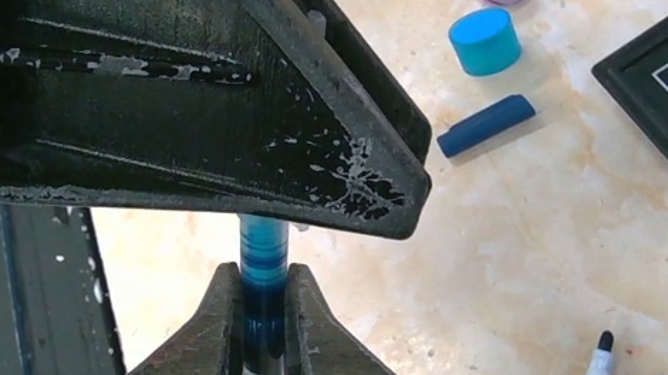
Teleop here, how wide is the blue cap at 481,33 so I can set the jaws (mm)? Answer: about 24 millimeters
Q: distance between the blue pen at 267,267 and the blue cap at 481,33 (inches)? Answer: about 7.0 inches
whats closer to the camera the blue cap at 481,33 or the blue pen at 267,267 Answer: the blue pen
